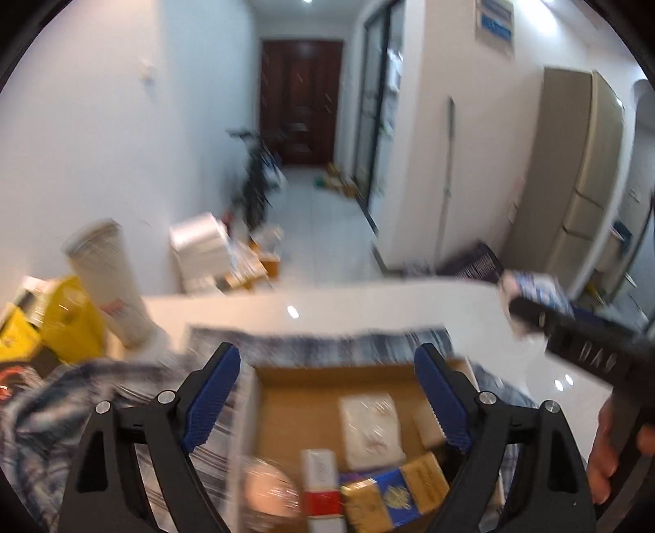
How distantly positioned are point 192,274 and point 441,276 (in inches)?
60.76

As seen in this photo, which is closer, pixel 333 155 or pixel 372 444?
pixel 372 444

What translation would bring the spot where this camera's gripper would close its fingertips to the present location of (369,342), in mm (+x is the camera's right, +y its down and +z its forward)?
(55, 50, 187)

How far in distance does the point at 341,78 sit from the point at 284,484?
13.494ft

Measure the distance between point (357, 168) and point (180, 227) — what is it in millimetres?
2117

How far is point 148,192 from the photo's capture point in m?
0.87

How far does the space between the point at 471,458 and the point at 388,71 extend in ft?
8.02

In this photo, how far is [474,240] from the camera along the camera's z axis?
1.53m

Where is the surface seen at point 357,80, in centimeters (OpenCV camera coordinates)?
(36.3, -231.1, 228.6)

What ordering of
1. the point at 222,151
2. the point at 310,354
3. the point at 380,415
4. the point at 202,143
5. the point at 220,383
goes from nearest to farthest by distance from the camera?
the point at 220,383 → the point at 380,415 → the point at 310,354 → the point at 202,143 → the point at 222,151

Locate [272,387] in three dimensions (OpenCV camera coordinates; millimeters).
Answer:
(-60, 121, 253)

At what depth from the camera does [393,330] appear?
0.35 meters

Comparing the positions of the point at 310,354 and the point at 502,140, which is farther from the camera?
the point at 502,140

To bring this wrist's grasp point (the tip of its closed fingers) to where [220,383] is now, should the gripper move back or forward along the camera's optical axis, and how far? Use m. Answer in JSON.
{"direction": "back", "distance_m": 0.042}

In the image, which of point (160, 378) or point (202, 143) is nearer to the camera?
point (160, 378)

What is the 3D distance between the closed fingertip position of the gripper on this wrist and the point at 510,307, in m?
0.14

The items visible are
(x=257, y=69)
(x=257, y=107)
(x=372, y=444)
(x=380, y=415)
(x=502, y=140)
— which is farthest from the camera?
(x=257, y=107)

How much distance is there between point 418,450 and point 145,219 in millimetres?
1194

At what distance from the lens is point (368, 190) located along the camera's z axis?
2.40 meters

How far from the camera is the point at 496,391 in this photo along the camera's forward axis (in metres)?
0.24

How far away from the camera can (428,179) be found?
1262 mm

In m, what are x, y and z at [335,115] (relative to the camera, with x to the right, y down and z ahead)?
(0.125, -2.427, 3.249)

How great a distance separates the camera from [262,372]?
23.9 centimetres

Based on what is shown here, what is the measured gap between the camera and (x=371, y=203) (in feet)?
8.27

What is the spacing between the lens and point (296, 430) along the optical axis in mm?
219

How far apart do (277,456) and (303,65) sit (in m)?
4.10

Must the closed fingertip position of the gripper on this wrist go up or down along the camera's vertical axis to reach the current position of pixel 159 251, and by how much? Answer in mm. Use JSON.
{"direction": "up", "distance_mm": 156}
